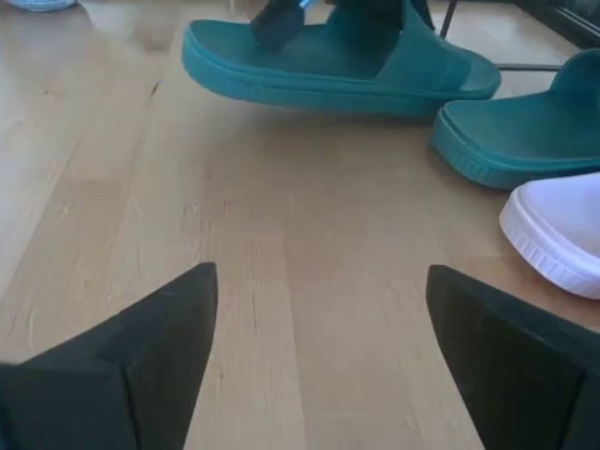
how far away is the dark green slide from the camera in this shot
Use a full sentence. From the viewpoint of this photo, the dark green slide is 29.1 cm away.
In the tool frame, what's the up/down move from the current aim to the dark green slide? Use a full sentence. In the wrist camera image, the vertical offset of the dark green slide from the gripper's pointing line is 6.1 cm up.
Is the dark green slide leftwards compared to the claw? no
